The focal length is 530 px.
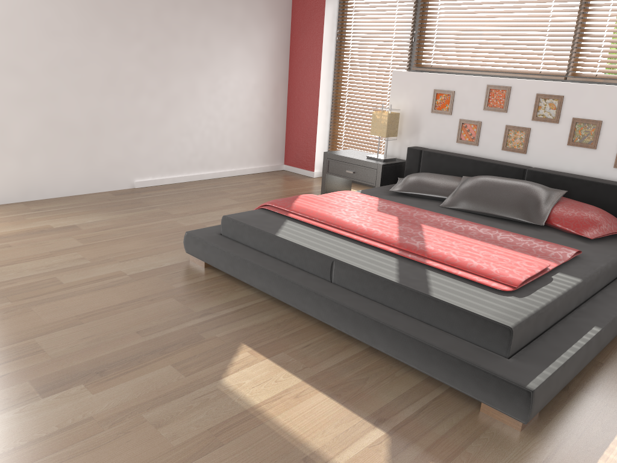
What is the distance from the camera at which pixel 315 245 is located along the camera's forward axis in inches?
111

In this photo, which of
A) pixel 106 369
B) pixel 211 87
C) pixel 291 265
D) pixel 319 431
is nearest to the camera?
pixel 319 431

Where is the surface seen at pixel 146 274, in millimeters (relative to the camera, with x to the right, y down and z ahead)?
(-938, 245, 3085)

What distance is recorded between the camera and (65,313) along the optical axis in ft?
8.42

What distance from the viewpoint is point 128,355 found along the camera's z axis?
2.25m

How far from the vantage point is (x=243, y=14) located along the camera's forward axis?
5.37 m

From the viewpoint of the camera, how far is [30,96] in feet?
13.7

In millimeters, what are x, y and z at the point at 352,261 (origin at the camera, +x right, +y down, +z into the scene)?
(216, 148, 2602)

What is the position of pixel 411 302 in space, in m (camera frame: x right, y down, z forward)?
(0.45, 0.31, 2.33)

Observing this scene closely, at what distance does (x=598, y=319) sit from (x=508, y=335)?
68cm

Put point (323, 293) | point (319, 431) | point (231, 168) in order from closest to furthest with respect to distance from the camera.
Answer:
point (319, 431)
point (323, 293)
point (231, 168)

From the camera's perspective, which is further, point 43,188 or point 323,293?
point 43,188

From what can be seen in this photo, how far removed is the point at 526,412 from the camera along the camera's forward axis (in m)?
1.86

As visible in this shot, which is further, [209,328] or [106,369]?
[209,328]

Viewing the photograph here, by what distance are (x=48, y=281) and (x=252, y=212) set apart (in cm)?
121

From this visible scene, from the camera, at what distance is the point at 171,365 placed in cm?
219

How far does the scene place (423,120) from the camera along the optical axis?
477 cm

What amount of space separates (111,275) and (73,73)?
86.2 inches

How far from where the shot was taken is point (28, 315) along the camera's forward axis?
8.28 feet

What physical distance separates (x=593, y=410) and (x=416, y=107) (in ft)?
10.7

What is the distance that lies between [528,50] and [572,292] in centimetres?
265

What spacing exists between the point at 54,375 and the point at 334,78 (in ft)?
14.7
